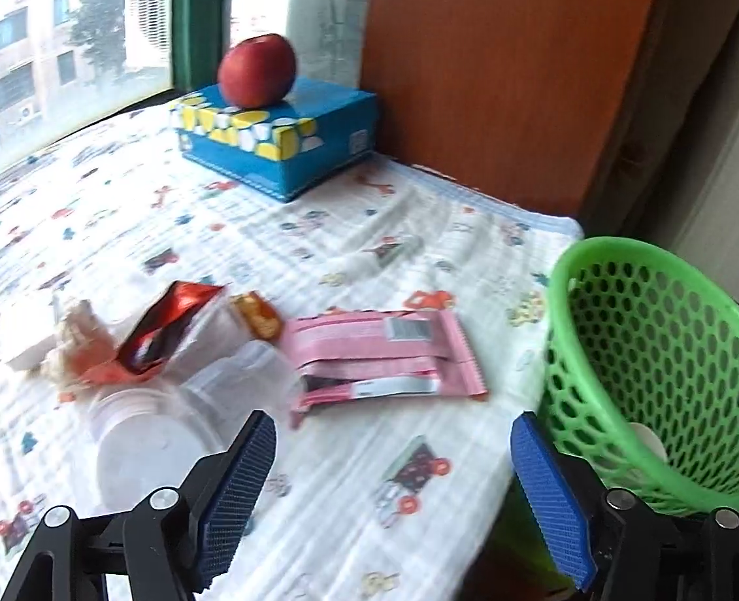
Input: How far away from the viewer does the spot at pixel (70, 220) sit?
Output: 14.8 in.
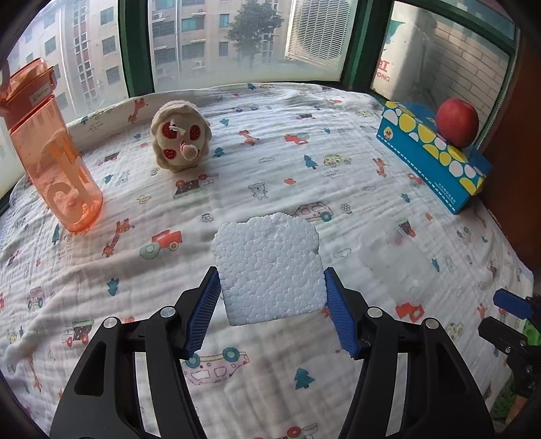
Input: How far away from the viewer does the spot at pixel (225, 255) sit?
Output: 4.4 in.
